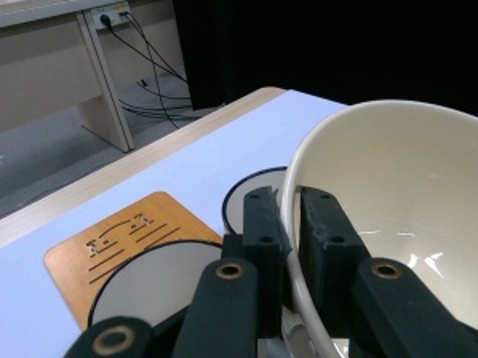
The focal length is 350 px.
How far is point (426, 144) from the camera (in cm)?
13.4
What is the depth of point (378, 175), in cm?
14.2
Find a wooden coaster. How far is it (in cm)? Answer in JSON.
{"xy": [154, 222], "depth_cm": 36.4}
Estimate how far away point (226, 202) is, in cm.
23.6
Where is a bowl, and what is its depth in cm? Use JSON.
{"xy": [467, 205], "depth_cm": 13.8}
